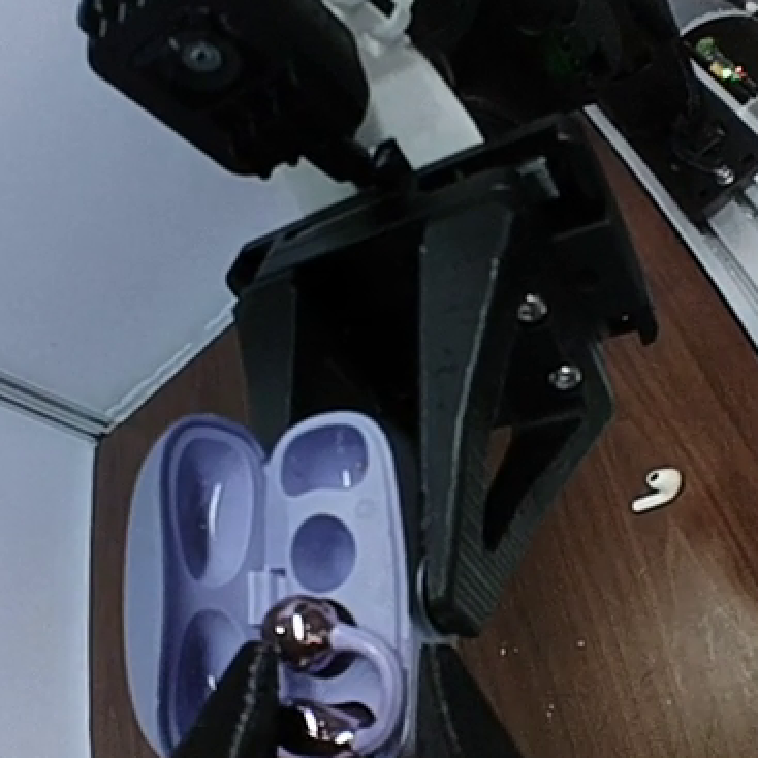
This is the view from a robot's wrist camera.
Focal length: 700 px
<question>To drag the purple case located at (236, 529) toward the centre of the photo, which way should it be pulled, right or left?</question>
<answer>right</answer>
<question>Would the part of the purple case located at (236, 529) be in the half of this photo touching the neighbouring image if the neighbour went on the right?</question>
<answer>no</answer>
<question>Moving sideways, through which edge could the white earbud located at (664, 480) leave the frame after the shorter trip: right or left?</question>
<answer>right</answer>
